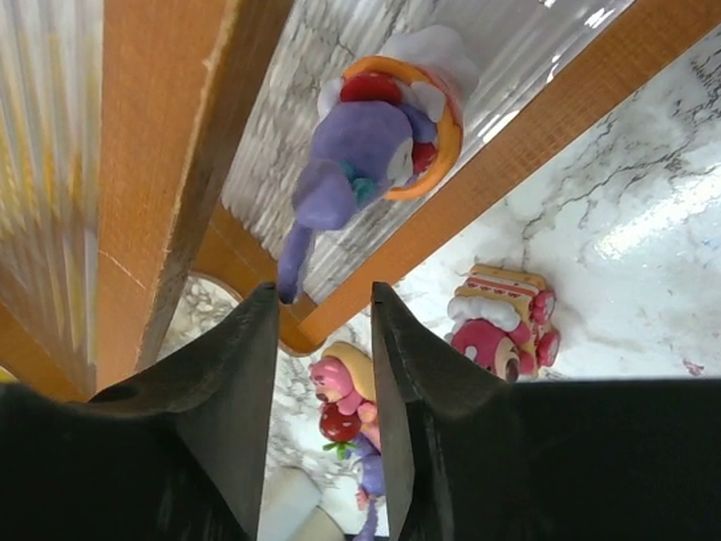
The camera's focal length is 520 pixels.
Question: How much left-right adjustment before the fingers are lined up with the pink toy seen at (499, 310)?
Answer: right 75 mm

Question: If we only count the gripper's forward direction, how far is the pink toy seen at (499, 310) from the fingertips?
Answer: 40 mm

